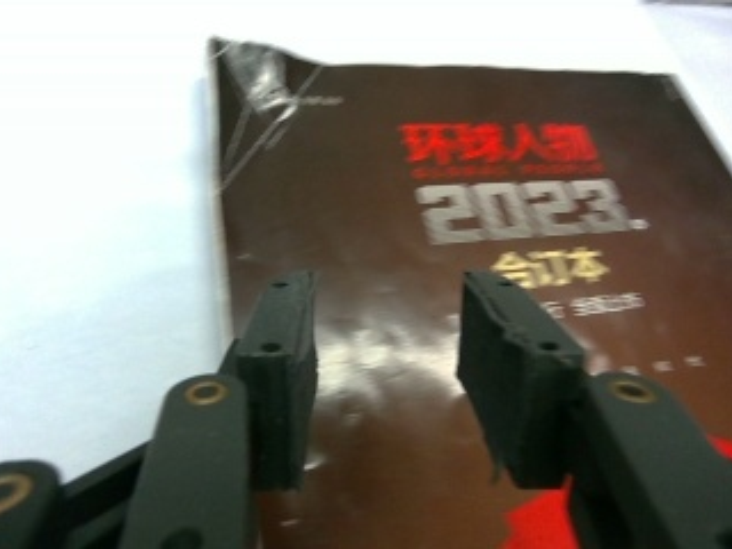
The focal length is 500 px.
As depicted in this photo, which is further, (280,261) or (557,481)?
(280,261)

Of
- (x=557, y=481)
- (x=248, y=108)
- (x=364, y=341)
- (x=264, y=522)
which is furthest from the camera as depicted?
(x=248, y=108)

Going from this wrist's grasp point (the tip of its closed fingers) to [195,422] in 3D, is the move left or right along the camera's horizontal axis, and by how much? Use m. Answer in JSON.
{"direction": "left", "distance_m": 0.028}

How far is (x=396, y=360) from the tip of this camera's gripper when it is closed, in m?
0.029

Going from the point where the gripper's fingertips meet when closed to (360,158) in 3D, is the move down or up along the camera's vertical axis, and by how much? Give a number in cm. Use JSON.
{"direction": "up", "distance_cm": 4.6}

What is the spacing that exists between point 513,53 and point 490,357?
6.96 inches

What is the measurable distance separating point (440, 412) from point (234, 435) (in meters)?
0.084

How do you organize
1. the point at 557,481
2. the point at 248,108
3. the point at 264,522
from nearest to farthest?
the point at 557,481 < the point at 264,522 < the point at 248,108

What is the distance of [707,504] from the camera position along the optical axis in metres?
0.050

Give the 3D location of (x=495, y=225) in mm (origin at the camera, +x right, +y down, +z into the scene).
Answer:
(43, -16, 166)

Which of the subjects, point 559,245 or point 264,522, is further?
point 559,245

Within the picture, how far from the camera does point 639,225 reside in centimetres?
18.1

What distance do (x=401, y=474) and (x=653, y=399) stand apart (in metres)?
0.073

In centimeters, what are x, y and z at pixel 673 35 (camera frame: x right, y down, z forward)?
(15.6, -12.1, 25.5)

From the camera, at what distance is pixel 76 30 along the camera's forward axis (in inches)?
6.63

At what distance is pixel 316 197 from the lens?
15.4 centimetres

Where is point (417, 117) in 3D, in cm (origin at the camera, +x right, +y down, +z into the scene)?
(1.8, -5.7, 18.0)

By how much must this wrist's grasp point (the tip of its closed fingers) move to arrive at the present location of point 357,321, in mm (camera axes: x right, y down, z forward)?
(-8, 6, 26)

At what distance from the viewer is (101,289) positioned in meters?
0.130

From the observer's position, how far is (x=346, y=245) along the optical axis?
15.0 centimetres

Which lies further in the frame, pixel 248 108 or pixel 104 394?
pixel 248 108

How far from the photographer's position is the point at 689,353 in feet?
0.527

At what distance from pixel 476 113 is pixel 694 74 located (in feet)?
0.439

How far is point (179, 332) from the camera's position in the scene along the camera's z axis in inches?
5.10

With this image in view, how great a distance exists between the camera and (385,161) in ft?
0.548

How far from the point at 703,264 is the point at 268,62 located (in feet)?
0.555
